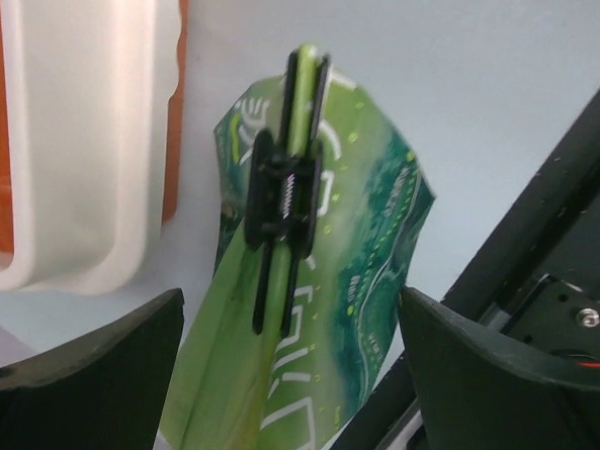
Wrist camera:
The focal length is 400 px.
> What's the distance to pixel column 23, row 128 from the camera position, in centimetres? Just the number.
18.4
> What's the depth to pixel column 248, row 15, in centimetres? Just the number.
31.1
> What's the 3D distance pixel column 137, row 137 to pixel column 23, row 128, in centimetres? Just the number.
5.9
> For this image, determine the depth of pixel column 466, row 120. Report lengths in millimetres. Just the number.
293
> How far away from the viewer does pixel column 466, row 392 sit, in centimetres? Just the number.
8.8
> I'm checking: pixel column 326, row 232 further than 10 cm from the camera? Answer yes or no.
yes
